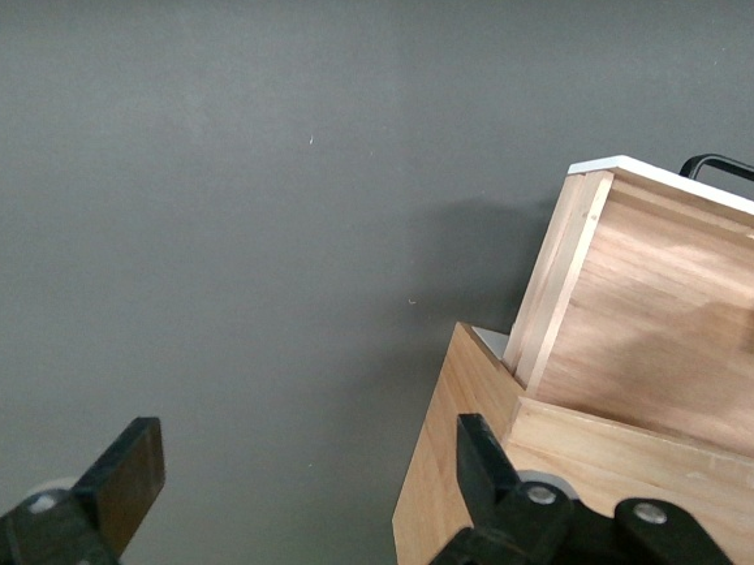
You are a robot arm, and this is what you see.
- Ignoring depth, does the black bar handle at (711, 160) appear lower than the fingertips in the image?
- no
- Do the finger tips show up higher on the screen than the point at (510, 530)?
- yes
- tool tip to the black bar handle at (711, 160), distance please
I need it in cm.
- 40.6 cm
